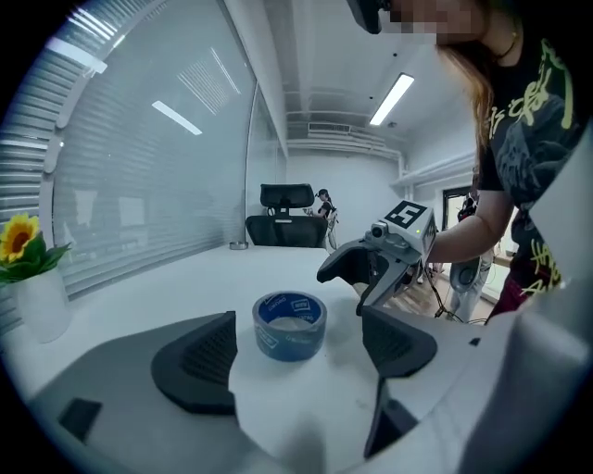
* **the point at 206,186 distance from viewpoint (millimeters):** 641
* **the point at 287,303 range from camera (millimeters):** 200
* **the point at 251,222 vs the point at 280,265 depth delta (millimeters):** 372
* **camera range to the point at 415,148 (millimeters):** 2501
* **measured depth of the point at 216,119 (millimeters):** 598
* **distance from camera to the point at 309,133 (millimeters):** 2731
